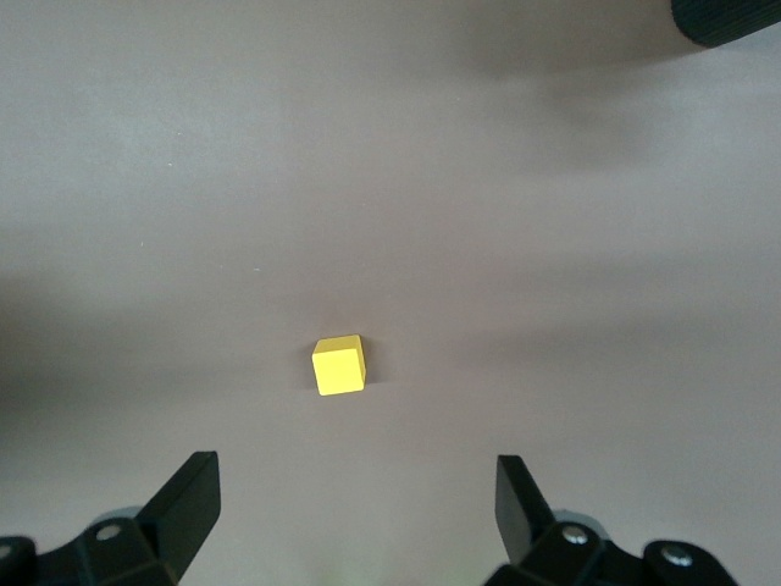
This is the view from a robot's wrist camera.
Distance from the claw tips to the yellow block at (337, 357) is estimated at 336 mm.
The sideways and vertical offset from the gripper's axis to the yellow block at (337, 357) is 45 mm left and 44 mm down.
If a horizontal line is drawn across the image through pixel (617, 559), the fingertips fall above it.
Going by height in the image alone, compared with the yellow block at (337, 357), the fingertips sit lower.
